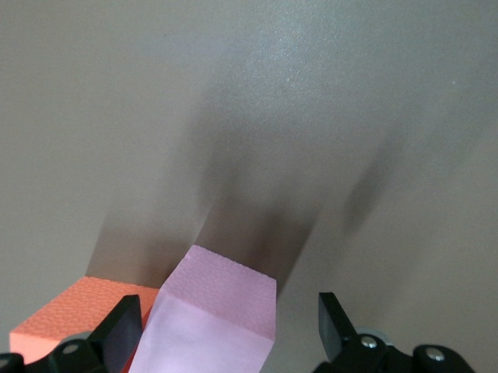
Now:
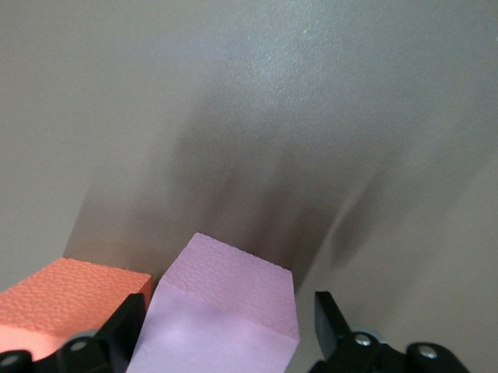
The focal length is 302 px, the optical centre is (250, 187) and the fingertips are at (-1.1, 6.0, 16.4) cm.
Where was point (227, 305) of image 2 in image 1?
[216, 310]
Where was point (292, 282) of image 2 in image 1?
[275, 290]
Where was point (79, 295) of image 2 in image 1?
[102, 311]
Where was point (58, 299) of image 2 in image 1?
[85, 315]
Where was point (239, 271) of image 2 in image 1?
[228, 280]
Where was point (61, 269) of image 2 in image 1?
[85, 287]
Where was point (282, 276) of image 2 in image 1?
[266, 284]
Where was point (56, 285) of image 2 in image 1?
[82, 302]
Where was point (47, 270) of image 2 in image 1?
[73, 288]
